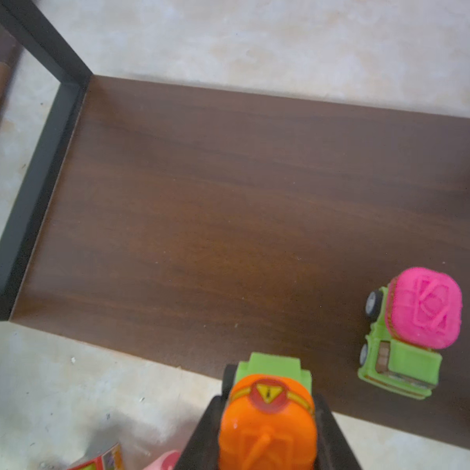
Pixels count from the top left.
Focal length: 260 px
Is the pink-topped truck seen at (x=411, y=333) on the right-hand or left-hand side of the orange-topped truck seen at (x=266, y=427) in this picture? right
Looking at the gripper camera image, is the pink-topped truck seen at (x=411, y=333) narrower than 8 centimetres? yes
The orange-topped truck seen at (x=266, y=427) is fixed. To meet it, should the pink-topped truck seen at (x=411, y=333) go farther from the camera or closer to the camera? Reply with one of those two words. closer
